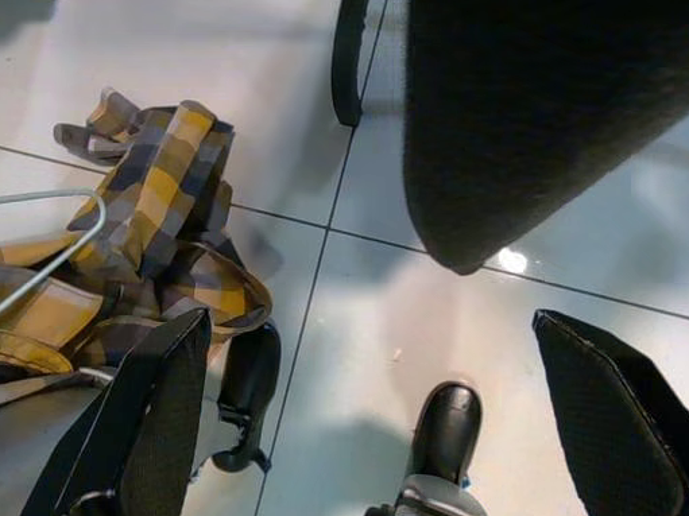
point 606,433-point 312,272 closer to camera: point 606,433
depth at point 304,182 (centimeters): 69.2
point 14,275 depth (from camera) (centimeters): 38.4
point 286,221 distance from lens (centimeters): 69.4
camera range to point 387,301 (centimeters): 67.1
